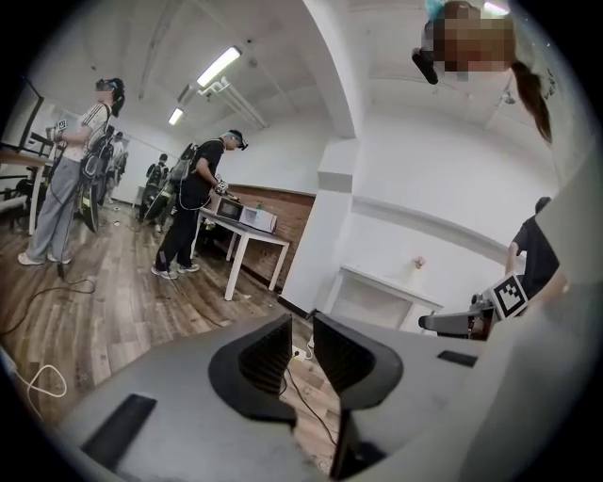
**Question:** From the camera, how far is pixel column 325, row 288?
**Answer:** 1632 mm

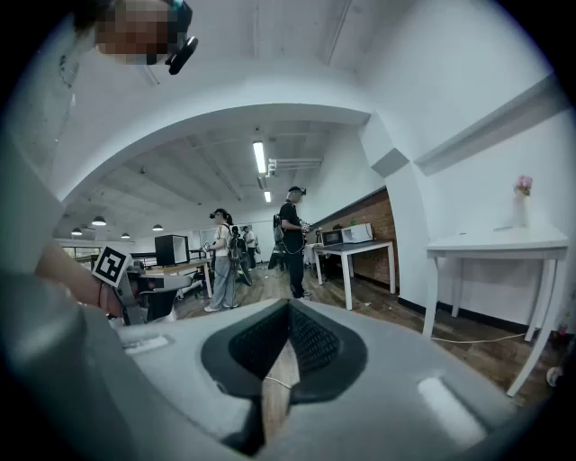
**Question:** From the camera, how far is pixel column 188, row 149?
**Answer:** 2711 mm

